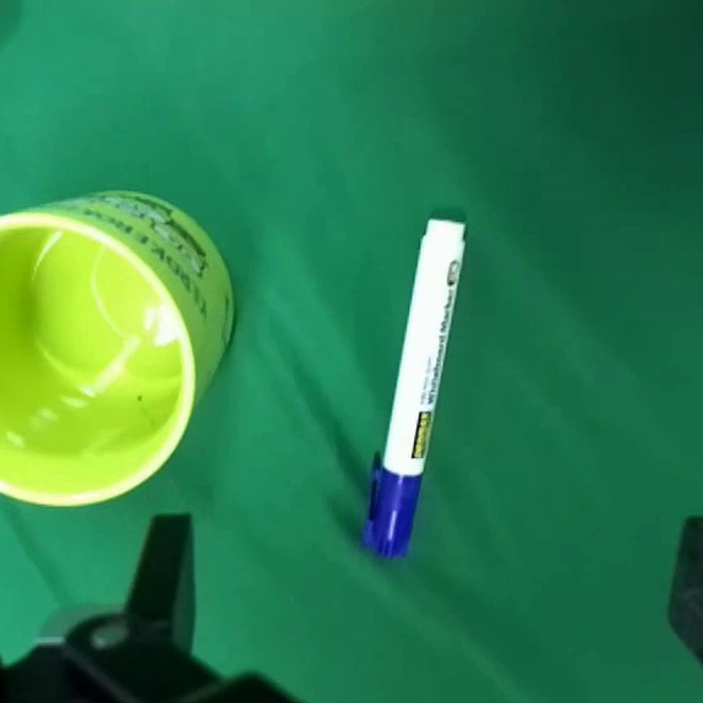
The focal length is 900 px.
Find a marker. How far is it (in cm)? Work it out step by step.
Location: (418, 376)
Edges: (381, 556), (448, 220)
Apparent size = √((448 - 381)² + (556 - 220)²) = 343 px
Physical size ≈ 13.3 cm
Depth = focal length · physical size / apparent size = 900 · 13.3 / 343 = 34.9 cm
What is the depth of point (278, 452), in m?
0.361
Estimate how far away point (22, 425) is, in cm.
30.4
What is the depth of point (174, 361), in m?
0.342
